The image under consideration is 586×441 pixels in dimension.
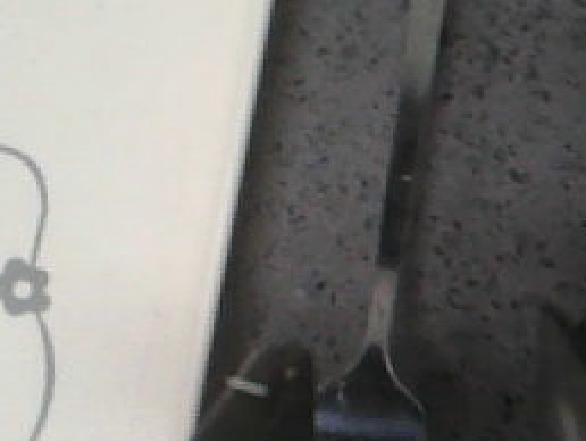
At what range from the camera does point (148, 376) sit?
230mm

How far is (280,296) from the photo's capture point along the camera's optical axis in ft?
0.756

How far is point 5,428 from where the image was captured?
23.2 cm

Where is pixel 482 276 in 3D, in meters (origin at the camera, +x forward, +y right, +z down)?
(0.227, 0.039, 0.011)

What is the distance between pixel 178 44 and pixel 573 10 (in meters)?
0.083

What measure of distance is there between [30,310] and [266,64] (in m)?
0.068

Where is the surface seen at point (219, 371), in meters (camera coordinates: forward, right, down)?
(0.231, -0.014, 0.030)

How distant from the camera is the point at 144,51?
235mm

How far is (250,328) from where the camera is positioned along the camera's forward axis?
0.231 metres

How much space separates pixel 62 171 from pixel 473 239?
0.085 meters

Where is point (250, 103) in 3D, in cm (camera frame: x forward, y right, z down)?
(22.8, -0.9, -2.4)

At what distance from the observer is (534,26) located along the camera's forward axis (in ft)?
0.752

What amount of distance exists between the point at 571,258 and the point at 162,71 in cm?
9.3

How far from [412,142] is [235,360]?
0.186 ft

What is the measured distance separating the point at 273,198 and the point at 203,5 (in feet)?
0.141

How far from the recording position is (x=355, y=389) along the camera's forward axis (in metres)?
0.224

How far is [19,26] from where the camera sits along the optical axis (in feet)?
0.780

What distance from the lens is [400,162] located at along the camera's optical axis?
0.753ft
